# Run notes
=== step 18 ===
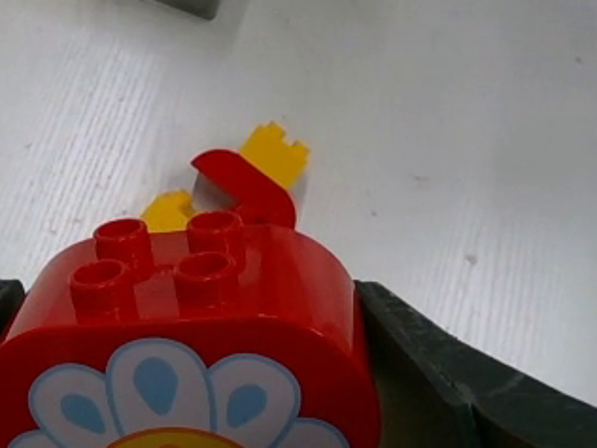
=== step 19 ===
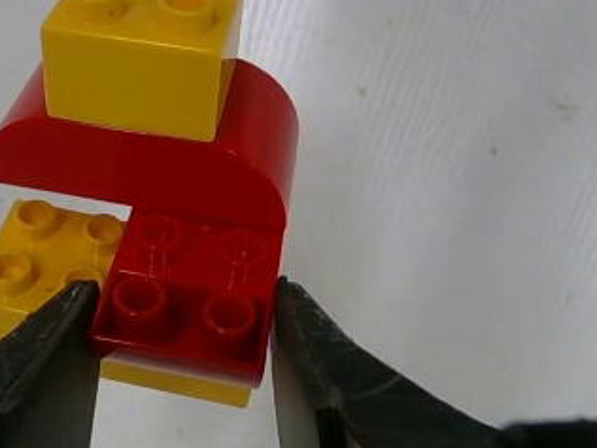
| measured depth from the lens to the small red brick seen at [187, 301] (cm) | 13.7 |
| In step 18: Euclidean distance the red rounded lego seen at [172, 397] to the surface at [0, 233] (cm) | 29.6 |
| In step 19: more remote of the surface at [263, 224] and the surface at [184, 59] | surface at [263, 224] |
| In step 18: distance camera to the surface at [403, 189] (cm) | 42.9 |
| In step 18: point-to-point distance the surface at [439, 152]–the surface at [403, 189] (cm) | 3.3 |
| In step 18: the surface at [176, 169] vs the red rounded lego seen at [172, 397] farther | surface at [176, 169] |
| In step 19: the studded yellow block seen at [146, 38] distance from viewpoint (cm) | 12.4 |
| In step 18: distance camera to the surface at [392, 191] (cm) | 42.7 |
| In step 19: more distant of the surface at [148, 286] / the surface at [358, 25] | surface at [358, 25] |
